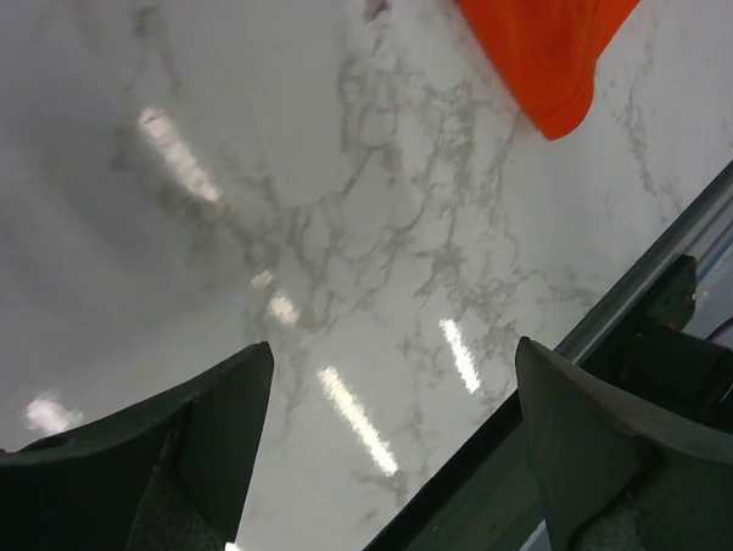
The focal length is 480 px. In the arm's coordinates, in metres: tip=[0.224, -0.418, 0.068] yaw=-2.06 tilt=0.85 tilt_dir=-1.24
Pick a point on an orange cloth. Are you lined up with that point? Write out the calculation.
Orange cloth: at (544, 45)
Spot straight below the gripper: (308, 309)
Gap right in the picture ≈ 0.113 m
Gap up in the picture ≈ 0.105 m
Picture right, in the arm's axes = (cos(yaw), sin(yaw)) = (cos(-2.06), sin(-2.06)) = (-0.470, -0.883)
Picture up, in the arm's axes = (-sin(yaw), cos(yaw)) = (0.883, -0.470)
Move = gap right · picture right + gap up · picture up = 0.113 · (-0.470, -0.883) + 0.105 · (0.883, -0.470) = (0.040, -0.149) m
Target = tip + move = (0.224, -0.418) + (0.040, -0.149) = (0.264, -0.567) m
Distance to move = √(0.040² + (-0.149)²) = 0.154 m
Lined up (within 0.02 m)? 0.154 ≥ 0.02, so no
